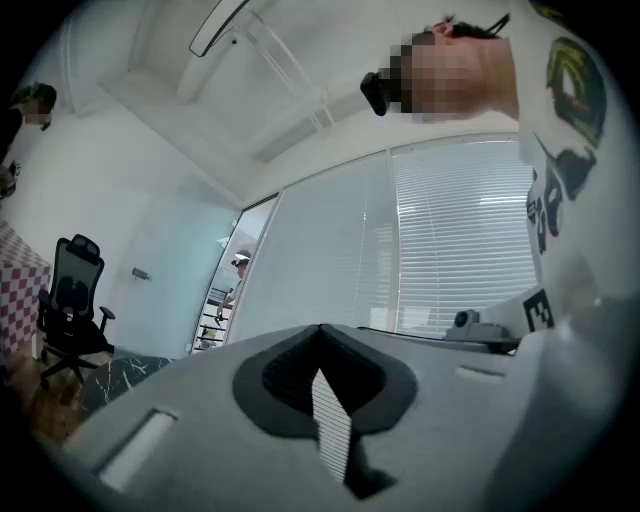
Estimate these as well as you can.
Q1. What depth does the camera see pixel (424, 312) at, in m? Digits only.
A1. 0.499

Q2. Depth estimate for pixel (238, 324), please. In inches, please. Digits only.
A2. 41.1

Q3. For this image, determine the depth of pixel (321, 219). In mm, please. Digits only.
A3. 1036

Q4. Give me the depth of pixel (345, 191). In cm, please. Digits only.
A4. 103.1

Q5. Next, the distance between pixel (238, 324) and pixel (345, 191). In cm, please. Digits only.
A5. 130.3

